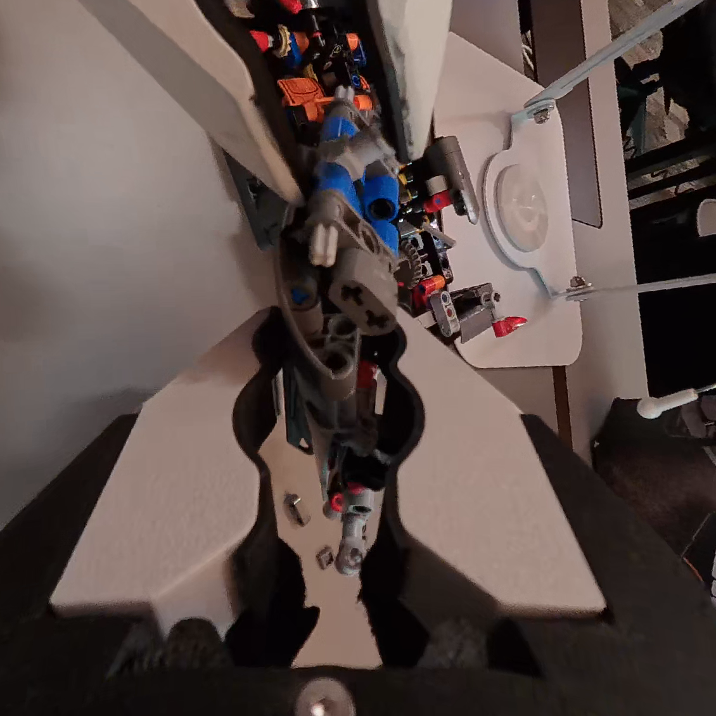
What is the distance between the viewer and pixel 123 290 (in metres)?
0.19

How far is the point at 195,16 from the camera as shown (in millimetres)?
68

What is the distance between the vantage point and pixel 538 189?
39.0 cm

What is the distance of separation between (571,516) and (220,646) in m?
0.05

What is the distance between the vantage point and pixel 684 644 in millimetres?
61

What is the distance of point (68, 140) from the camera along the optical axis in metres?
0.18

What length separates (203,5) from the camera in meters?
0.07

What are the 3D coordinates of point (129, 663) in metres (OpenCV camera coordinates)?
(-0.026, 0.035, 0.056)

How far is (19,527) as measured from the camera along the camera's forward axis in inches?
2.70

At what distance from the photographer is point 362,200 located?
3.96 inches

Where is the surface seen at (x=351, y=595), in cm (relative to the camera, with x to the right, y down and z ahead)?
(-0.4, 11.8, 25.3)

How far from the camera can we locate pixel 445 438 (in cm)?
8.9

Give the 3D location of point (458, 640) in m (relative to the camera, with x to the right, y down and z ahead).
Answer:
(0.011, 0.032, 0.059)
